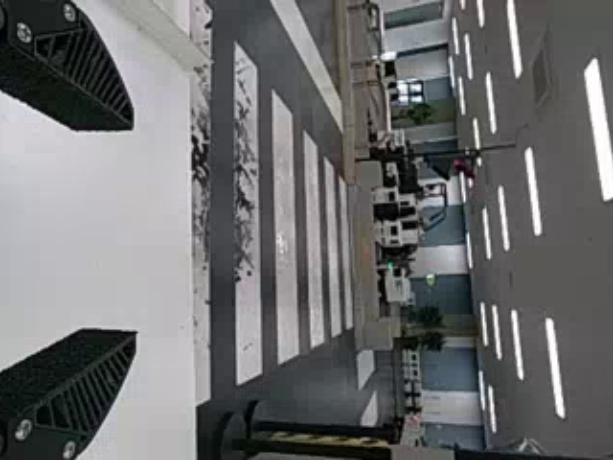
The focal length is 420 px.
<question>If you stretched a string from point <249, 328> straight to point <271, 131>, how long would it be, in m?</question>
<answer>About 1.624 meters</answer>
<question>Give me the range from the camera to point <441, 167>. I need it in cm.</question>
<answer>About 647.9 centimeters</answer>
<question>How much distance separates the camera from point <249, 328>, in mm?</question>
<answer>About 2711 millimeters</answer>
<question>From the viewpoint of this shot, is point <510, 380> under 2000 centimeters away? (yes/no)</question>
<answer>Yes</answer>
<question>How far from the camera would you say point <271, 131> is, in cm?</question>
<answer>About 341.7 centimeters</answer>
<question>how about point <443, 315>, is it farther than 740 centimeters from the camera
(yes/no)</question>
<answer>Yes</answer>
